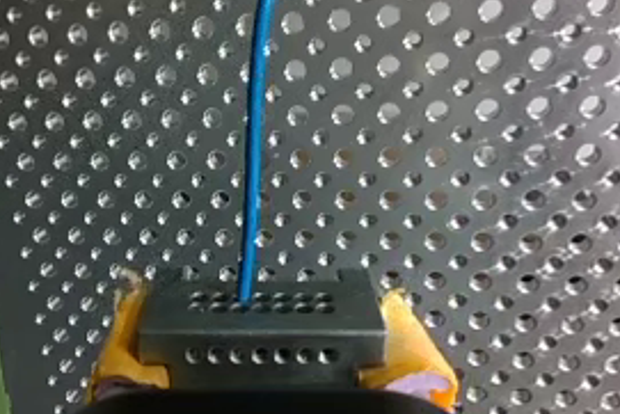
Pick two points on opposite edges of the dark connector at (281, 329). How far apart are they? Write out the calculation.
Actual span ≈ 4.4 cm
Opposite edges: (140, 329), (383, 329)
Apparent span = 383 - 140 = 243 px
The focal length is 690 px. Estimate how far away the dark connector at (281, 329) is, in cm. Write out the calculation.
Depth = focal length · actual span / apparent span = 690 · 4.4 / 243 = 12.5 cm
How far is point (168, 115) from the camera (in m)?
0.324
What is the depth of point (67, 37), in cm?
31.8
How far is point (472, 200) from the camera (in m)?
0.305
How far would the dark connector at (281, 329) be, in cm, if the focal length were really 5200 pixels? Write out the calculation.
Depth = focal length · actual span / apparent span = 5200 · 4.4 / 243 = 94.2 cm
